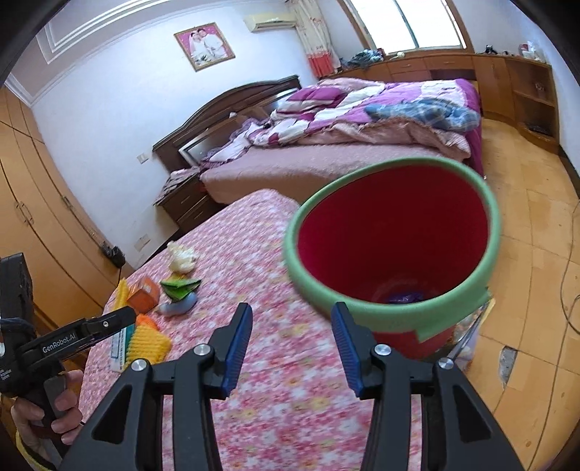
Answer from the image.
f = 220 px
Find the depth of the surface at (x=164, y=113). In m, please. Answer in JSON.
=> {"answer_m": 1.650}
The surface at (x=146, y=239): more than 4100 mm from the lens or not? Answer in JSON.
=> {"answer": false}
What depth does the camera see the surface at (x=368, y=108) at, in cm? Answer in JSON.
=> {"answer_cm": 62.0}
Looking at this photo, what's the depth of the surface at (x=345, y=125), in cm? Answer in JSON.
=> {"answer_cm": 73.5}
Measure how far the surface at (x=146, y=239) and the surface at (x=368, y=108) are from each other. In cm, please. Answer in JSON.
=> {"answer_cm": 217.1}
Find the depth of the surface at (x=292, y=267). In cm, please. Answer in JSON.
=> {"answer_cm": 21.7}
